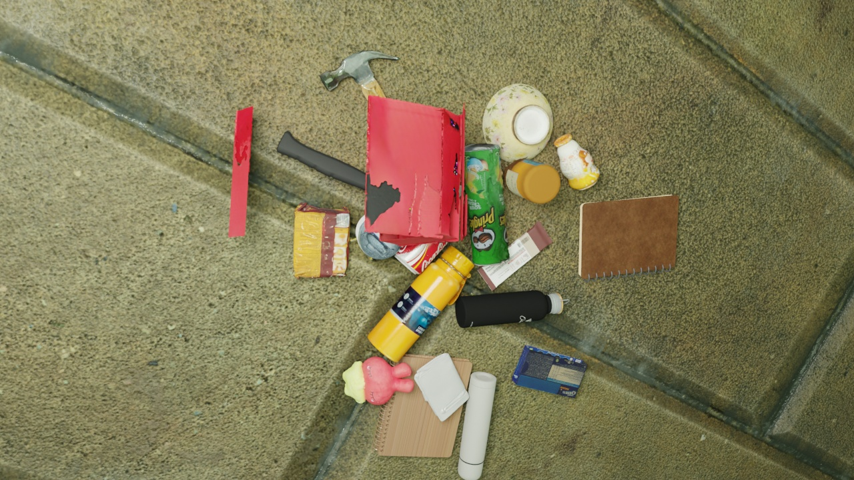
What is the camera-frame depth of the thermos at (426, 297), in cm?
114.8
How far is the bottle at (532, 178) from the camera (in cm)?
110.0
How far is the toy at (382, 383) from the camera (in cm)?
115.5
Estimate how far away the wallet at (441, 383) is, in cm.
119.7
